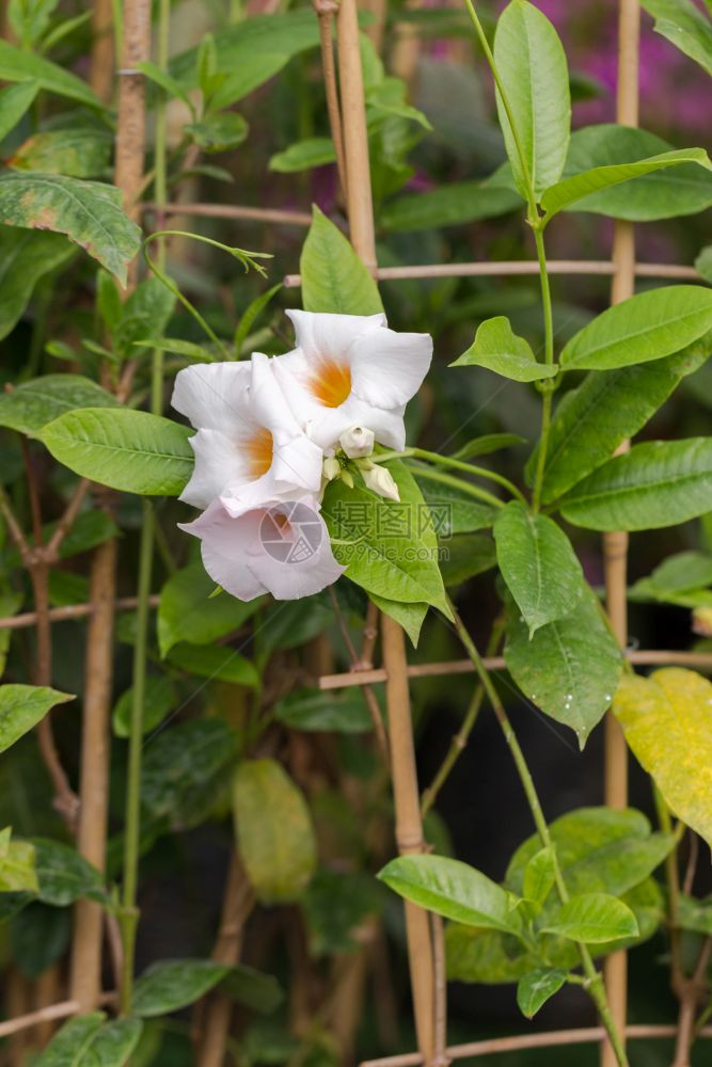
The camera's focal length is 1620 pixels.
width across the green leaf seen at (595, 853):
34mm.
more distant of the bamboo stake seen at (521, 269) / the flower petal seen at (228, 548):
The bamboo stake.
the pink-white flower seen at (267, 546) size along longest axis:
57mm.
the green leaf seen at (595, 853) z-depth:
664mm.
longest extent of the flower petal seen at (228, 548):
35mm.
